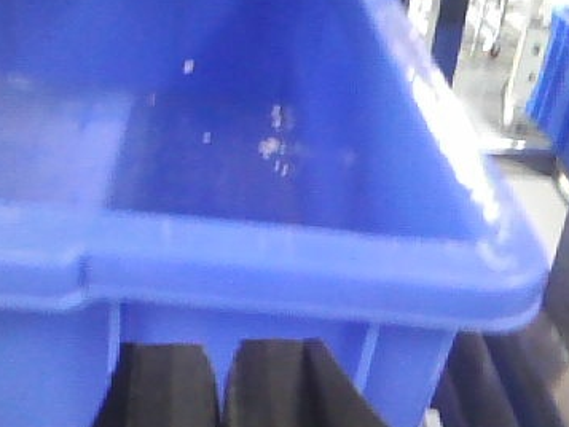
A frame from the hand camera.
Operator: What's the distance to the spot at pixel (370, 144) from the camera position? Round it.
Robot: 0.33 m.
Operator: Which is closer to the camera if you compare the spot at pixel (86, 190) and the spot at pixel (404, 40)?
Robot: The spot at pixel (404, 40).
Operator: Measure the spot at pixel (494, 191) to the spot at pixel (370, 144), straight line. Round it.
Robot: 0.11 m.
Operator: Please report the distance between the lens and the spot at pixel (303, 387). Round it.
Robot: 0.10 m.
Operator: dist the spot at pixel (486, 171) to the spot at pixel (365, 222)? Round it.
Robot: 0.10 m.
Operator: The spot at pixel (365, 222) further away than the spot at pixel (494, 191)? Answer yes or no.
Robot: Yes.
Operator: Can you tell if the spot at pixel (486, 171) is more than 0.4 m away from the camera? Answer yes or no.
Robot: No.
